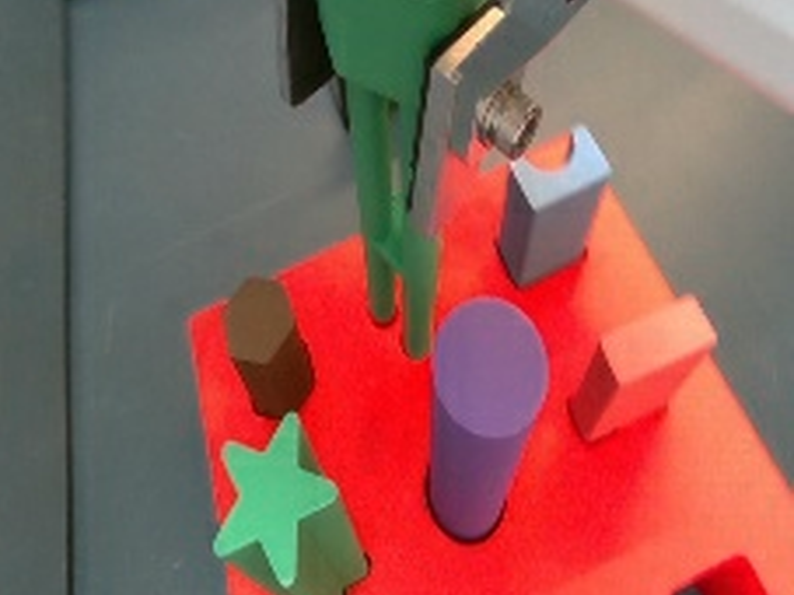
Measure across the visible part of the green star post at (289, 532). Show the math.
Physical span ≈ 3.3 cm
Endpoints: (230, 562), (343, 506)
Span in the image = √((343 - 230)² + (562 - 506)²) = 126 px
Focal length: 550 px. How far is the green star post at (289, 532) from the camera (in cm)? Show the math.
Distance = focal length × physical span / span in the image = 550 × 3.3 / 126 = 14.4 cm
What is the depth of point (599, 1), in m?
0.417
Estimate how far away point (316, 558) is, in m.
0.169
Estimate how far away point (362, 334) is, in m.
0.277
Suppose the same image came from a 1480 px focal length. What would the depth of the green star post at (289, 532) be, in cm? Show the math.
Distance = focal length × physical span / span in the image = 1480 × 3.3 / 126 = 38.8 cm
